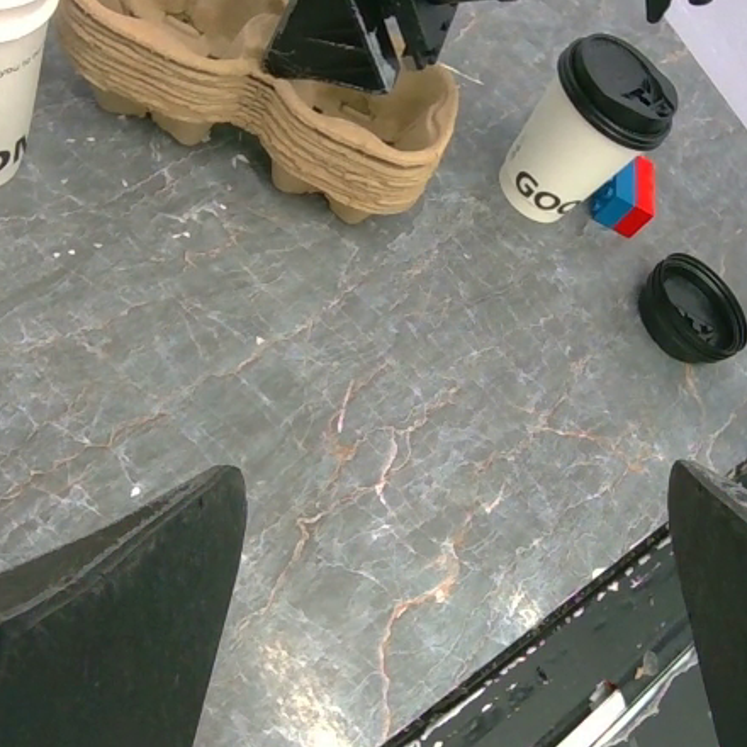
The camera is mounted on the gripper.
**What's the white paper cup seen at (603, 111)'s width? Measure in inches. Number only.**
2.9

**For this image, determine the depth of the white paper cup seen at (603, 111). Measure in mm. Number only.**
469

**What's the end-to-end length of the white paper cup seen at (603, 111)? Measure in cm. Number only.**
13.3

